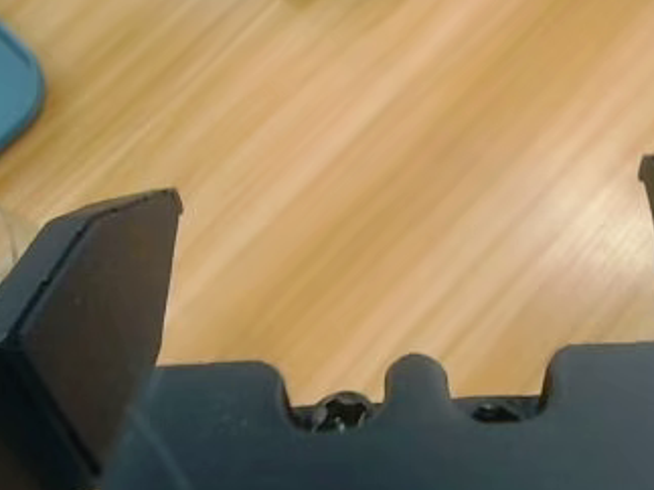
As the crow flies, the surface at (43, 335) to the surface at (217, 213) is 24.8 centimeters.
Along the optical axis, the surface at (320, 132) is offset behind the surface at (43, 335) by 24.6 centimeters.
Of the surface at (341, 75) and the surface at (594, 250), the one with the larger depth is the surface at (341, 75).
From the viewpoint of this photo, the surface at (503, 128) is 31.4 centimeters away.
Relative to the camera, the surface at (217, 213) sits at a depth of 33.1 centimeters.
